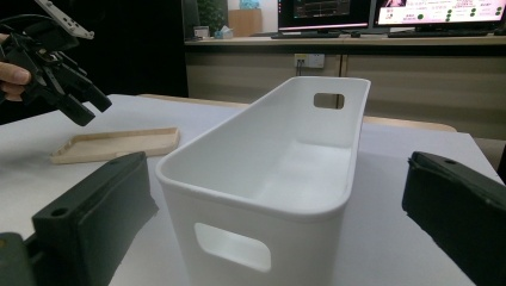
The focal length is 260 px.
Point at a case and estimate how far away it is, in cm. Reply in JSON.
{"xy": [116, 144], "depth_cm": 40.3}
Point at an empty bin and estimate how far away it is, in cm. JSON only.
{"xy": [281, 166], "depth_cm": 32.5}
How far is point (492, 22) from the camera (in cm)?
133.7
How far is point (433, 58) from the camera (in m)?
1.27
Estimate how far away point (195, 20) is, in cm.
220.1
